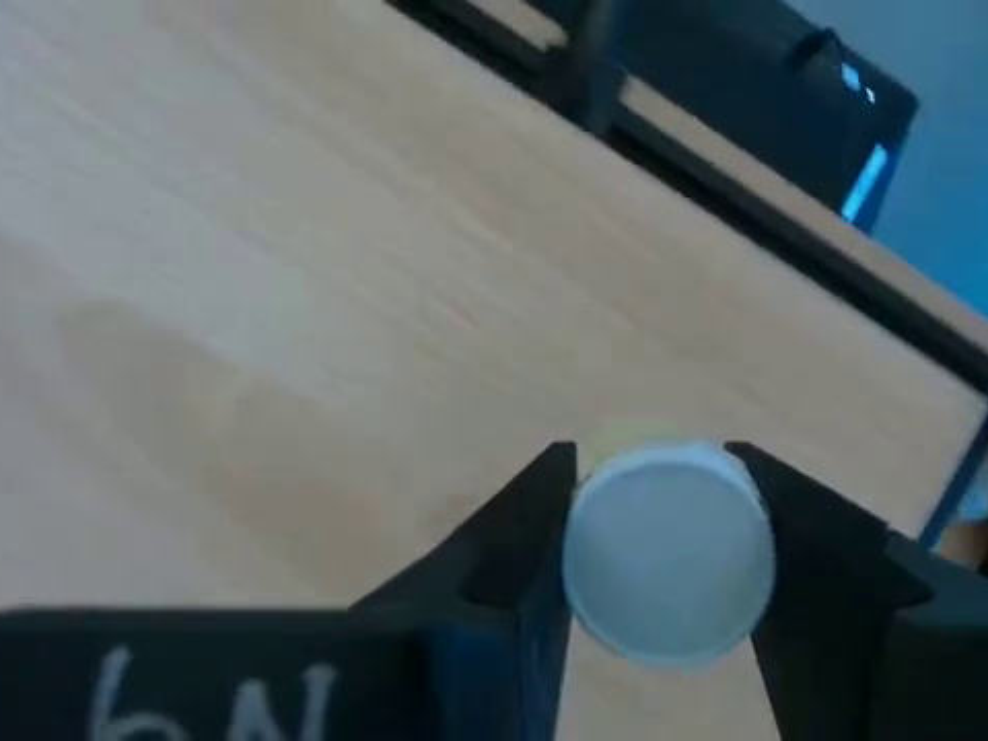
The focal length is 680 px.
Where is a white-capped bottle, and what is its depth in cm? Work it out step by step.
Location: (672, 554)
Edges: (668, 443), (668, 663)
Apparent span = 663 - 443 = 220 px
Physical span ≈ 2.5 cm
Depth = focal length * physical span / apparent span = 680 * 2.5 / 220 = 7.7 cm
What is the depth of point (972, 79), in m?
1.177
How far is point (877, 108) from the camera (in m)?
0.621
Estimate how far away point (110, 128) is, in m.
0.151
